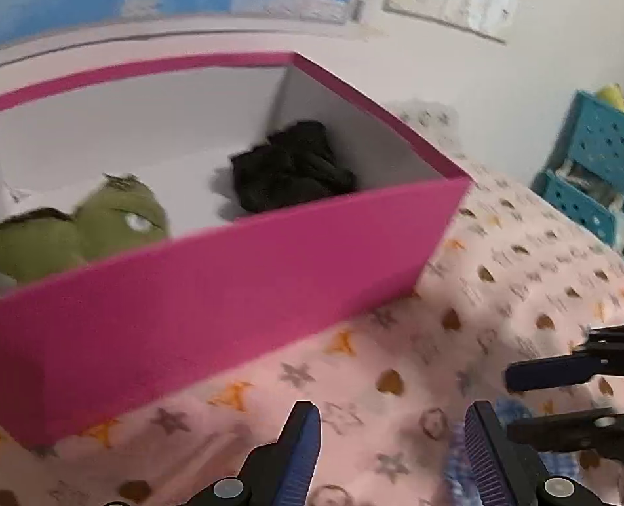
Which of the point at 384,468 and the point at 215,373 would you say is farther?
the point at 215,373

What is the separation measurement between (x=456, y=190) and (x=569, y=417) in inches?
5.69

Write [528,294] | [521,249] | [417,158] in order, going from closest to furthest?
[417,158], [528,294], [521,249]

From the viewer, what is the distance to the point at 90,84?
0.279 m

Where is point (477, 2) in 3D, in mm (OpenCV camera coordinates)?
(200, -351, 440)

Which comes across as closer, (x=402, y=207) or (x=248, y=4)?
(x=402, y=207)

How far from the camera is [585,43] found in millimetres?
596

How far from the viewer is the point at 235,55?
0.336 metres

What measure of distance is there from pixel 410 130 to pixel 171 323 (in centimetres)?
20.0

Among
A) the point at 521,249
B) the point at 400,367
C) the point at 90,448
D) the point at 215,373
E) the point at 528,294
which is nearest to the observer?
the point at 90,448

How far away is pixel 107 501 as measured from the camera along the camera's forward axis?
151 millimetres

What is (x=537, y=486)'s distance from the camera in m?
0.063

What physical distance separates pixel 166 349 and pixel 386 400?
127mm

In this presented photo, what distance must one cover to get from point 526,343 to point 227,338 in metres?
0.217

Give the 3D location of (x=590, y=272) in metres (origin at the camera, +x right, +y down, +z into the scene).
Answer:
(0.303, 0.014, 0.367)

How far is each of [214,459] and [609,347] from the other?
0.748 feet

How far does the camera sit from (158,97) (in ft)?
1.067

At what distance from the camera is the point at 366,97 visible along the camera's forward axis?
300mm

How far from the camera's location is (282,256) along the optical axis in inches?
7.24

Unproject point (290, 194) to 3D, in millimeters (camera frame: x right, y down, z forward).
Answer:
(-17, -45, 306)

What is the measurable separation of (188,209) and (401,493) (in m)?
0.263

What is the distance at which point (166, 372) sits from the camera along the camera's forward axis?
7.46 inches

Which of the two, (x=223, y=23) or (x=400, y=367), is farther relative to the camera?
(x=223, y=23)
